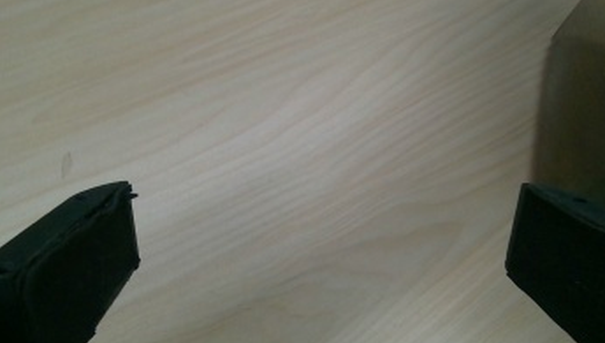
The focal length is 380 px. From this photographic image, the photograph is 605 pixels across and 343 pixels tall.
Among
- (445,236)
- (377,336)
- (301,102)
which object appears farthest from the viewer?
(301,102)

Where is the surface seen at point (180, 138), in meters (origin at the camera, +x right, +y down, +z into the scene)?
(-0.076, -0.021, 0.234)

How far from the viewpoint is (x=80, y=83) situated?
0.241 metres

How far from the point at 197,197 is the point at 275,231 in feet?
0.160

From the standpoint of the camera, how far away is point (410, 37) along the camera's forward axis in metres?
0.293

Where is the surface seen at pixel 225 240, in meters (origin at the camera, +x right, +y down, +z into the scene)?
(-0.043, 0.038, 0.211)

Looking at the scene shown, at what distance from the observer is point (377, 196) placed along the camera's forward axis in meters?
0.233

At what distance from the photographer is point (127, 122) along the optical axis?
233 mm

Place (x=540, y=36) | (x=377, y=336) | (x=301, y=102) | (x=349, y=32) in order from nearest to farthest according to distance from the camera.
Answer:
(x=377, y=336)
(x=301, y=102)
(x=349, y=32)
(x=540, y=36)

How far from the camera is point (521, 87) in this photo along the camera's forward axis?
0.285 metres

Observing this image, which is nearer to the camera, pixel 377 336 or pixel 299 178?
pixel 377 336

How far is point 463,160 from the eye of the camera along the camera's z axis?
251 millimetres

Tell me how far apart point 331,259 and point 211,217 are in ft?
0.235

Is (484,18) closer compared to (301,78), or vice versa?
(301,78)

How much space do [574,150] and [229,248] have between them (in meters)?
0.234

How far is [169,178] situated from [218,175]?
0.094 feet

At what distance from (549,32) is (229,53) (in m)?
0.256

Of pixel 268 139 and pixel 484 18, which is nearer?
pixel 268 139

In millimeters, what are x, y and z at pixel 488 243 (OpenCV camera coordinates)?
(110, 43, 229)

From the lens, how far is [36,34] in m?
0.257

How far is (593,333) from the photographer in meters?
0.074

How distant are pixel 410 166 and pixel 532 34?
16.9 centimetres

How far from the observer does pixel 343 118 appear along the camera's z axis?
25.4 centimetres
